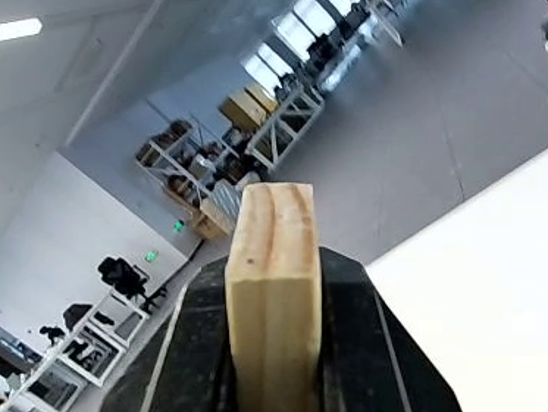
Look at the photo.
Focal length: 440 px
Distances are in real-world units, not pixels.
Q1. how far between point (196,309) and point (174,315)
A1. Approximately 0.4 centimeters

Q2. distance from point (244,339) to point (200,286)?
A2. Approximately 1.8 centimeters

Q3. Estimate how far from the lens point (174,315) is.
A3. Approximately 7.0 centimeters

Q4. Camera-to-point (200,286) range?
A4. Approximately 7.7 centimeters

